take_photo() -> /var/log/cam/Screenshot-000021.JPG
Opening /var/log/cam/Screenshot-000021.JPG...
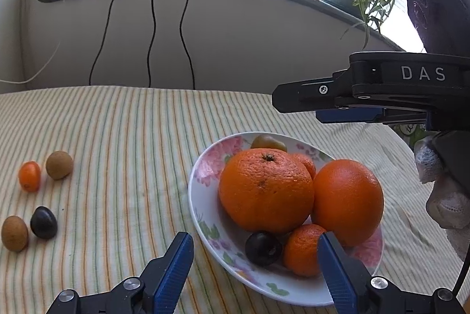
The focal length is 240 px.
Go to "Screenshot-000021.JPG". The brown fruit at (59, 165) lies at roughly 16 centimetres from the camera.
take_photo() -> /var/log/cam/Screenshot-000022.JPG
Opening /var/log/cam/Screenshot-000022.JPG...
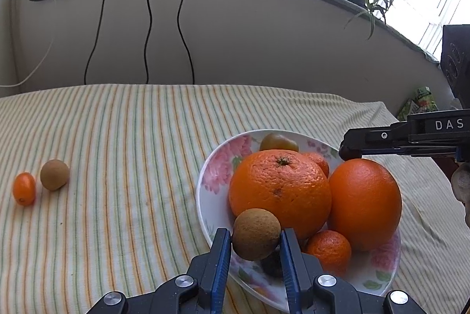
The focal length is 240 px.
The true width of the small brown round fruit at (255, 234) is 2 centimetres.
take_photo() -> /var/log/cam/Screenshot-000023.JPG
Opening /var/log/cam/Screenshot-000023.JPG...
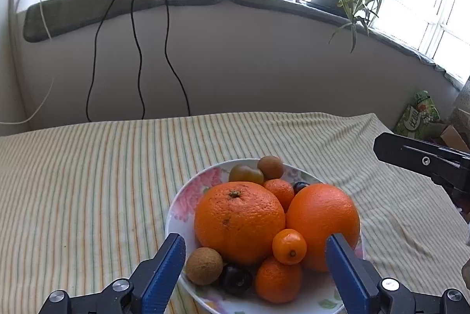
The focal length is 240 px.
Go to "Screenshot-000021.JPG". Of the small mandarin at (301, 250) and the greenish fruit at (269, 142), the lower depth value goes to the small mandarin.
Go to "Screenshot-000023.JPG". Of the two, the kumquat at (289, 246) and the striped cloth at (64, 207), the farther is the striped cloth.
